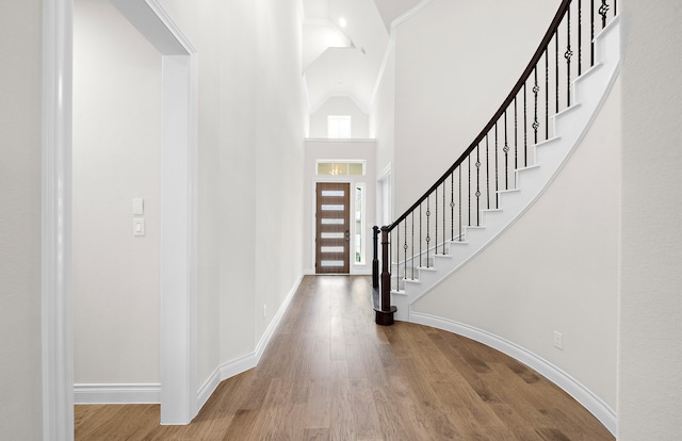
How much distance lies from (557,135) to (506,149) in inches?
29.6

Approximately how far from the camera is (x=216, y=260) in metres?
2.21

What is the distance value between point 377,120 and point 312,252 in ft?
10.3

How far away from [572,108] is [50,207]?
2733 mm

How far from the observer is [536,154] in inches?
97.7

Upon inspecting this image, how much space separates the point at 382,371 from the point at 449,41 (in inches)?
172

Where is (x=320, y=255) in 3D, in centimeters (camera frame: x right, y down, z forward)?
(-46, 77, 711)

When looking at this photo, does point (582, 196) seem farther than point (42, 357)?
Yes

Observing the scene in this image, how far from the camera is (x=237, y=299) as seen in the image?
8.00 feet

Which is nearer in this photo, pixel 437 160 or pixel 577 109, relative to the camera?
pixel 577 109

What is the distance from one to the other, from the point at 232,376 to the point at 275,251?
4.91 feet

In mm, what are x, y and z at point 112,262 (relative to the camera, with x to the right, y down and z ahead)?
(-1440, 265, 2016)

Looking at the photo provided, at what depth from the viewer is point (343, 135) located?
826 cm

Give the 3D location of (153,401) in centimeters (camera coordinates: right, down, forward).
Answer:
(-118, 114, 202)

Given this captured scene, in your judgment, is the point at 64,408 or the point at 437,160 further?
the point at 437,160

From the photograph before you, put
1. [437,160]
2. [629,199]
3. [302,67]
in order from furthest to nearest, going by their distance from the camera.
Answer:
[302,67]
[437,160]
[629,199]

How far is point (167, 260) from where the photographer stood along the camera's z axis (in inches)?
71.3

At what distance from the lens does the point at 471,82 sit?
4.39 metres

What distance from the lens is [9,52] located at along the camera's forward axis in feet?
2.72

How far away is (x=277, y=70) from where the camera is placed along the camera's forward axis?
3785mm

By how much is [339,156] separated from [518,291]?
5130 millimetres

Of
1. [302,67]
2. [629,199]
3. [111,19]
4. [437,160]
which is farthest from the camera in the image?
[302,67]

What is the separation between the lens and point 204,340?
2033 mm
